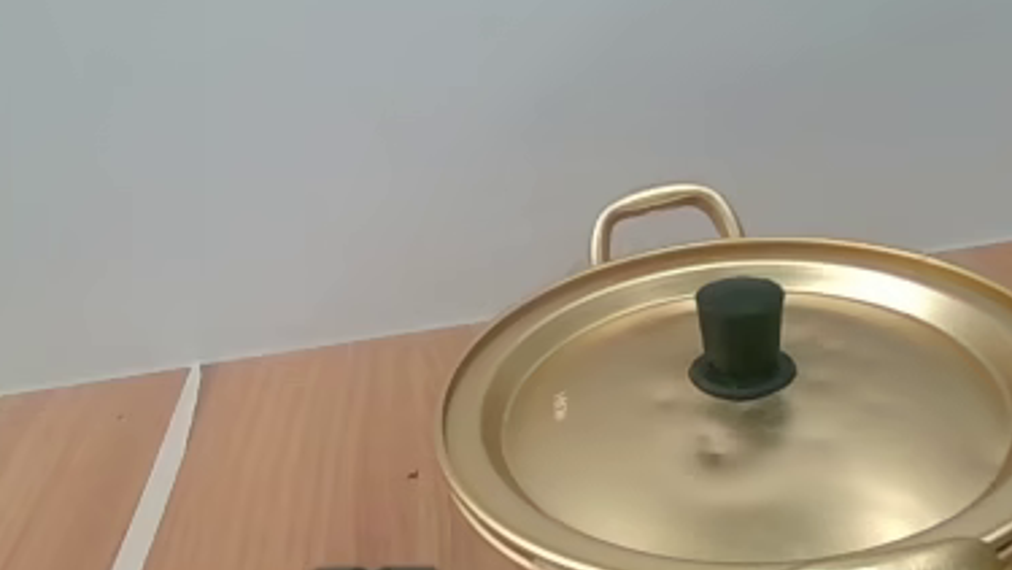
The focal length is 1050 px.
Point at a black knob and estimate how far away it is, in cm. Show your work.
Position in the image: (743, 339)
Edges: (742, 276), (742, 401)
Size in pixels = 401 − 276 = 125 px
Real size ≈ 3.3 cm
Distance from the camera = focal length × real size / size in pixels = 1050 × 3.3 / 125 = 27.7 cm
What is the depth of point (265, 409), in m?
0.470
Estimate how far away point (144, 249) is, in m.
0.485
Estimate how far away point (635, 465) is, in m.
0.266
